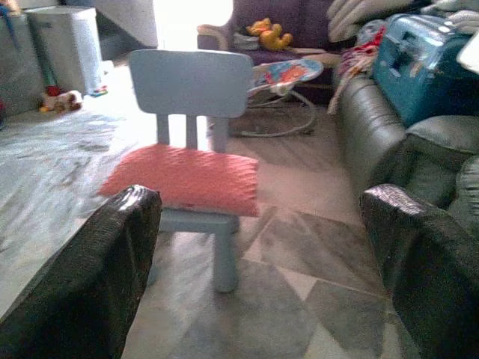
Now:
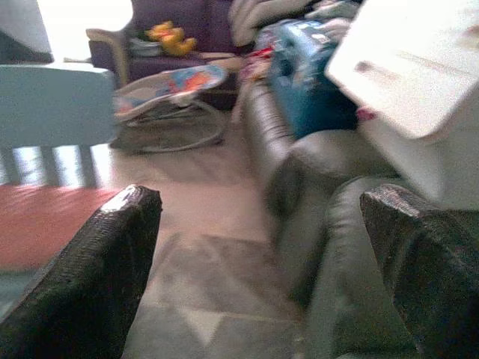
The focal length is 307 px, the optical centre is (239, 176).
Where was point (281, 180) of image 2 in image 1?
[390, 161]
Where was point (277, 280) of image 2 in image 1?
[368, 258]
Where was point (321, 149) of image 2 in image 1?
[443, 130]
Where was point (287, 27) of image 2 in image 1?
[404, 20]
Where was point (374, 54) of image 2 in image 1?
out of view
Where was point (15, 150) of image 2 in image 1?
[169, 116]
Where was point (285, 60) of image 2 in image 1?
[398, 52]
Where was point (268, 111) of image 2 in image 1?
[373, 101]
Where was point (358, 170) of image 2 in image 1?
out of view
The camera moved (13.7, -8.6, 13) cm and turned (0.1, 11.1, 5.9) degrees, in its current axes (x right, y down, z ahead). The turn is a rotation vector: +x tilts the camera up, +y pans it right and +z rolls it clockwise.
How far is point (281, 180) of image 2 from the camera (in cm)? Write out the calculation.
In image 1: (390, 161)
Lens distortion: small
Without the rotation = (390, 161) rotated by (-0.1, -11.1, -5.9) degrees = (320, 151)
Parallax in x = 320 - 281 = 39 px
Pixels from centre = 320 - 239 = 81 px
Depth = (focal length * move right - pixels from centre * move ahead) / parallax = (307 * 13.7 - 81 * 13) / 39 = (4205.9 - 1053) / 39 = 3152.9 / 39 = 80.8 cm
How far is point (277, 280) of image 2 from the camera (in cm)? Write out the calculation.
In image 1: (368, 258)
Lens distortion: small
Without the rotation = (368, 258) rotated by (-0.1, -11.1, -5.9) degrees = (310, 244)
Parallax in y = 244 - 280 = -36 px
Pixels from centre = 244 - 176 = 68 px
Depth = (focal length * move down - pixels from centre * move ahead) / parallax = (307 * (-8.6) - 68 * 13) / (-36) = (-2640.2 - 884) / (-36) = -3524.2 / (-36) = 97.9 cm
